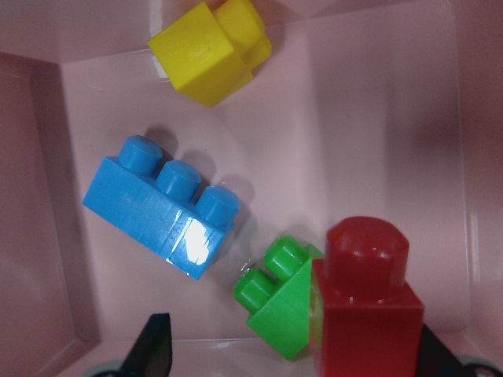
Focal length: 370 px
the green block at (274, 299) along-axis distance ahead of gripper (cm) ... 7.3
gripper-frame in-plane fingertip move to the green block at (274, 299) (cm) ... right by 0.2, then down by 2.2
